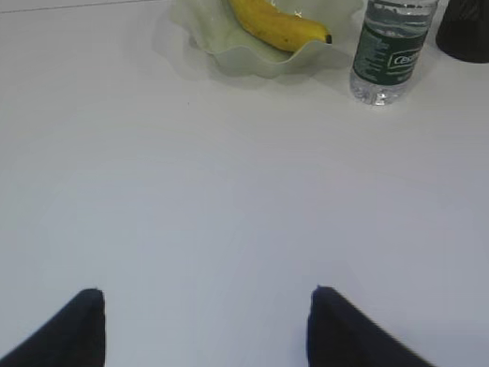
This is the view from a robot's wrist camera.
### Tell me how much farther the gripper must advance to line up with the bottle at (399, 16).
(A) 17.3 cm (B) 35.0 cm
B

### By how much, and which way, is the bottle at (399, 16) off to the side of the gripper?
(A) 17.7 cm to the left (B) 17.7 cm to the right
B

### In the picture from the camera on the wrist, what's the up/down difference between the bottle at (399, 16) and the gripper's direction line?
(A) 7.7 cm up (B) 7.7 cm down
A

